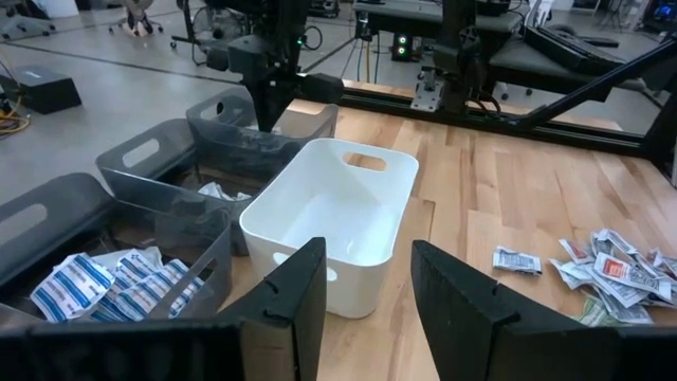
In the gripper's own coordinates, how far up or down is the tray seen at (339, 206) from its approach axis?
11.5 cm down
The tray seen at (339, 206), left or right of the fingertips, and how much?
1.5 cm to the left
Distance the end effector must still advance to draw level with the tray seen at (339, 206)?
32.1 cm
